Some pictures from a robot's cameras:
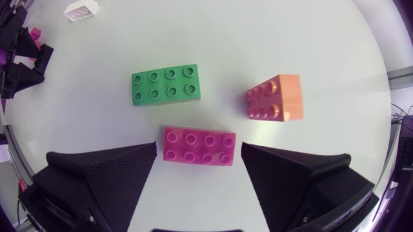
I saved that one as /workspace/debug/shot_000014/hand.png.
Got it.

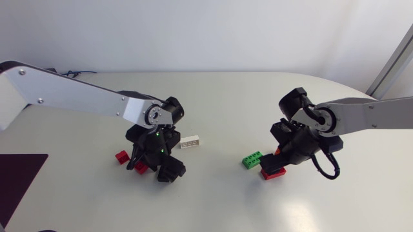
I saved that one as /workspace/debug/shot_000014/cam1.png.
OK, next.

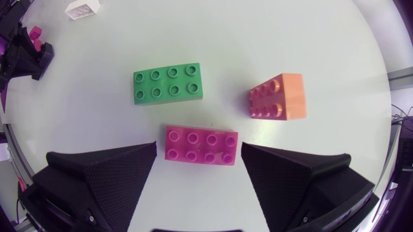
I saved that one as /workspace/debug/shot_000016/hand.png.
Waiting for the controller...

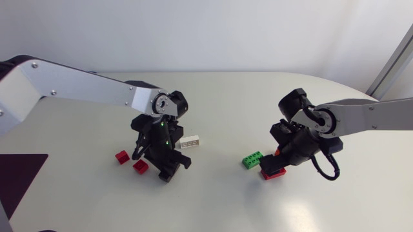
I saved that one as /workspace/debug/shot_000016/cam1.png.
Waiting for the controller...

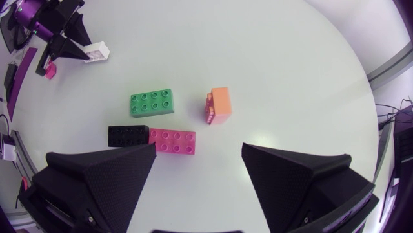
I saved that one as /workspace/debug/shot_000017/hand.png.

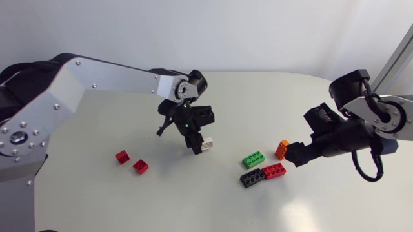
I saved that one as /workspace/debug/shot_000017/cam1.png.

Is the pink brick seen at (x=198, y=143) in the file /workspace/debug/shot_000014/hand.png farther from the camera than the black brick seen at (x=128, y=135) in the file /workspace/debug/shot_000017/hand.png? Nope.
